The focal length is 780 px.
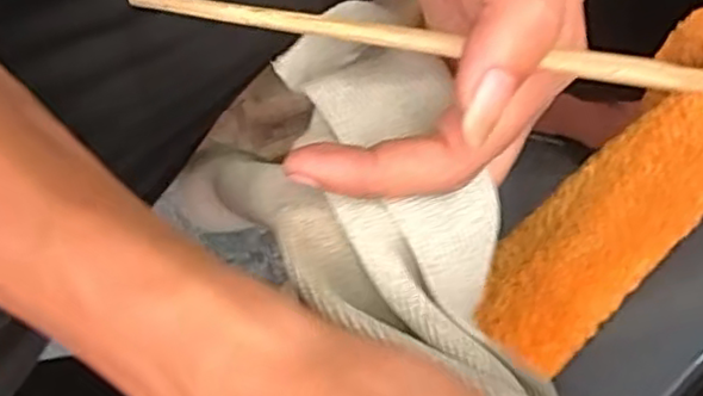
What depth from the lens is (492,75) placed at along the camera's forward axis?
0.215 metres

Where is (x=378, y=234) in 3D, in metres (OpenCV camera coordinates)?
(0.008, 0.011, 0.240)

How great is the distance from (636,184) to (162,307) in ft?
0.739

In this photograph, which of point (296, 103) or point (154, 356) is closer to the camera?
point (154, 356)

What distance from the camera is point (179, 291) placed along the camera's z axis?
0.220 metres

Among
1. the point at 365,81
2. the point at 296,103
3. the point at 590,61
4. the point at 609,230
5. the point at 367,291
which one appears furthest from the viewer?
the point at 296,103

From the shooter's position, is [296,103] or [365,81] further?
[296,103]

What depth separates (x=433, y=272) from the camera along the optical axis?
239 mm

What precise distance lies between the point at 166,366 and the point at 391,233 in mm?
78

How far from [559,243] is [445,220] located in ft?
0.397

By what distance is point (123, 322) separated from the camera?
226 mm

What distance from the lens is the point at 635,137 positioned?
14.59 inches

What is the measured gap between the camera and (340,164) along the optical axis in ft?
0.762

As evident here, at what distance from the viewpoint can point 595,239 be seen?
13.26 inches

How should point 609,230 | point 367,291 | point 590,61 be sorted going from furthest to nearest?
point 609,230, point 367,291, point 590,61

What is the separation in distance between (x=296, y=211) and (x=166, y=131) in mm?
158

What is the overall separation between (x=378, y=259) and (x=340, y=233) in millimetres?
16

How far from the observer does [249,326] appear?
214 mm

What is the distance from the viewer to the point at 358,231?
24.1 cm

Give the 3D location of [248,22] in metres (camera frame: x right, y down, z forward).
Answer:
(-0.041, -0.069, 0.308)

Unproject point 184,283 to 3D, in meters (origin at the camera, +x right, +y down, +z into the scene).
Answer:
(-0.048, 0.024, 0.221)

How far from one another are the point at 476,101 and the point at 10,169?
145mm
